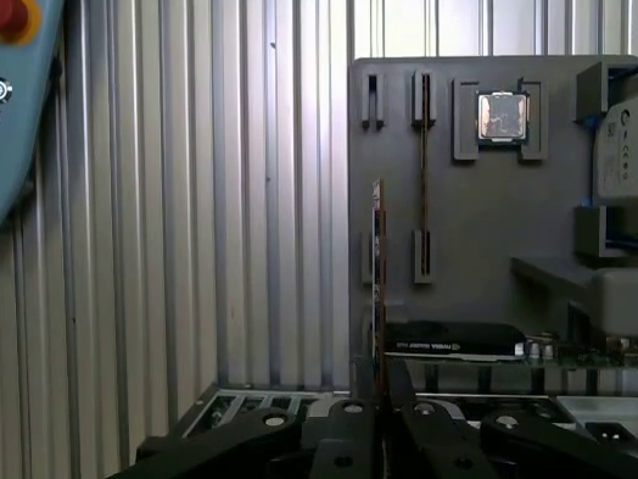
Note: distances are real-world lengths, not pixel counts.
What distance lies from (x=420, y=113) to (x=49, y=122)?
0.28 m

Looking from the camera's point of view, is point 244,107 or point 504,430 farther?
point 244,107

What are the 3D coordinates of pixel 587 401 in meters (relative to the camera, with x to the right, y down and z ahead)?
(0.194, 0.117, 0.338)

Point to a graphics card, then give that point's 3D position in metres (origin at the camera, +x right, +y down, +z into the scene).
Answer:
[459,343], at (0.081, 0.060, 0.275)

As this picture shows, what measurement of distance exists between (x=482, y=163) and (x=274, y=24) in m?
0.18

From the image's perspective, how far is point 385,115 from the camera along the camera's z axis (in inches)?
13.33

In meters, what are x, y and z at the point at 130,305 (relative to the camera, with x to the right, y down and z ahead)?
(-0.142, 0.050, 0.373)

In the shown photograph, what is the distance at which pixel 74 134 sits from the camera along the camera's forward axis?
36.7 cm

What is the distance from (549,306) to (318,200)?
0.18 metres

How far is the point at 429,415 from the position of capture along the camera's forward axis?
11.1 cm

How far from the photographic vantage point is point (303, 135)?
351 mm

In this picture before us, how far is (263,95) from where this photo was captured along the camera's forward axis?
352 mm

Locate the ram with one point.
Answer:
(379, 282)

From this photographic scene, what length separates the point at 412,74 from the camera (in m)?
0.33

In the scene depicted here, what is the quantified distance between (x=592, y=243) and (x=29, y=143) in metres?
0.39

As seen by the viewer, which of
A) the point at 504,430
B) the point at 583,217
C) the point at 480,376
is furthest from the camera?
the point at 480,376

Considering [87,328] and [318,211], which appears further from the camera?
[87,328]

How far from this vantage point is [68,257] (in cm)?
37.8

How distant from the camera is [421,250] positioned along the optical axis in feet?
1.09

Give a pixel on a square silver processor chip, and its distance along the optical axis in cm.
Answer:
(503,116), 31.9 cm

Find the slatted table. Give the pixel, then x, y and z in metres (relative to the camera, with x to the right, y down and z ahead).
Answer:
(199, 172), at (-0.089, -0.050, 0.360)
